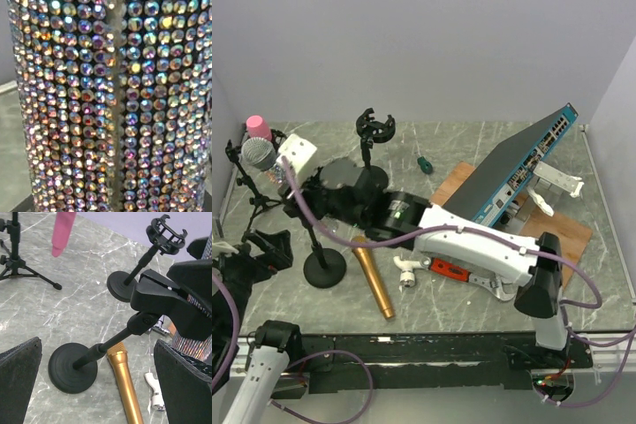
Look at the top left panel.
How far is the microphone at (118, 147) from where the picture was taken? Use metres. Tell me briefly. Along the camera's viewing axis, the microphone at (118, 147) is 0.077m out.
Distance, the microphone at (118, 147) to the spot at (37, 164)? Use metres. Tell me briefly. The segment joining the microphone at (118, 147) and the spot at (37, 164) has a length of 0.018m.
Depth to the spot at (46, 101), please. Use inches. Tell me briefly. The z-distance from the camera to the spot at (46, 101) is 3.1in.
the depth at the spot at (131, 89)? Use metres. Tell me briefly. From the viewpoint of this photo, the spot at (131, 89) is 0.073m away.
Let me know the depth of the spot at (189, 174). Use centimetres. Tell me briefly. The estimated depth of the spot at (189, 174) from the camera is 8.5cm.
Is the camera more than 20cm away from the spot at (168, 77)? no
